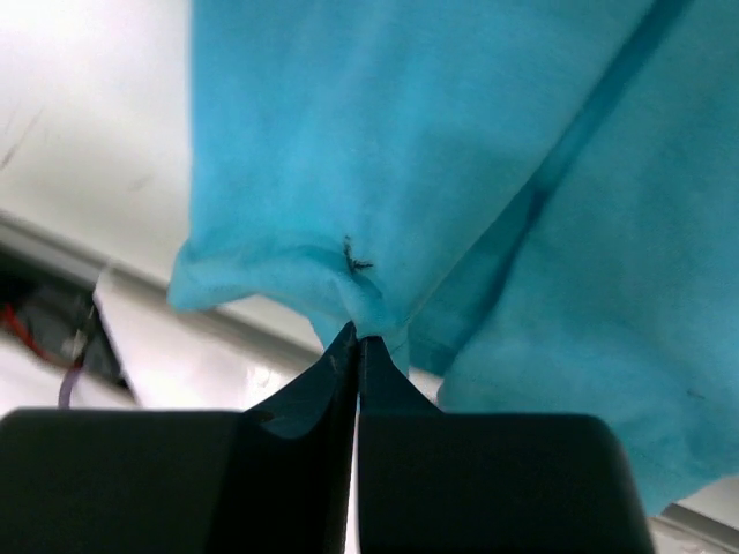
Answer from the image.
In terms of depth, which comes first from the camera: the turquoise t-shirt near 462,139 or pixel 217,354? the turquoise t-shirt near 462,139
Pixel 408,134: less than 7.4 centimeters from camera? nope
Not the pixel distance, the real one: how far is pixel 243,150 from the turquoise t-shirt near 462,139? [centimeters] 6.8 centimeters
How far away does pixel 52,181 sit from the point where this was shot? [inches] 7.2 inches
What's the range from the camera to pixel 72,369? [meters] 0.288 meters
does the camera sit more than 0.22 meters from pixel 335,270 nope
